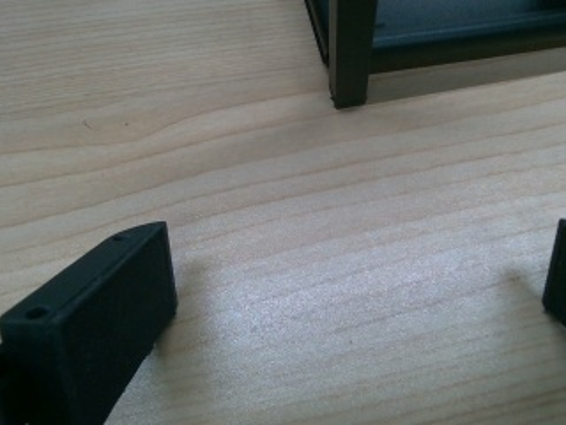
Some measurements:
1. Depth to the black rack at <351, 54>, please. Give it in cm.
8.0cm.
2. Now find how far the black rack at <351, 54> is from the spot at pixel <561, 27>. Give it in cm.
5.7cm.
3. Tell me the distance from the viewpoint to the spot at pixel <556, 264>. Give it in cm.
6.4cm.
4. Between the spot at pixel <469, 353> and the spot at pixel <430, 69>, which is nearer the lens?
The spot at pixel <469, 353>.
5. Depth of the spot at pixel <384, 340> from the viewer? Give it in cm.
7.2cm.
